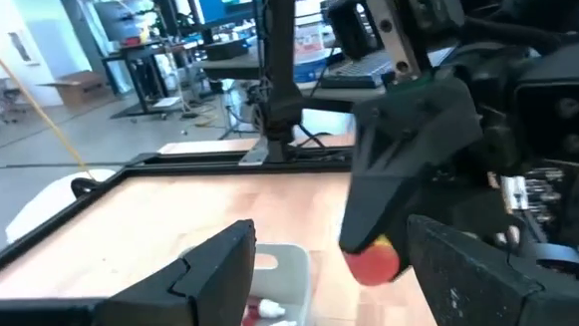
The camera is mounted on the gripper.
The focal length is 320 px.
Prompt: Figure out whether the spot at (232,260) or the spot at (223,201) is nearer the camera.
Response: the spot at (232,260)

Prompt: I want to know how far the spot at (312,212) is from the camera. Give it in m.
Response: 0.487 metres

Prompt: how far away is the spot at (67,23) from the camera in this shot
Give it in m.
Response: 4.412 metres

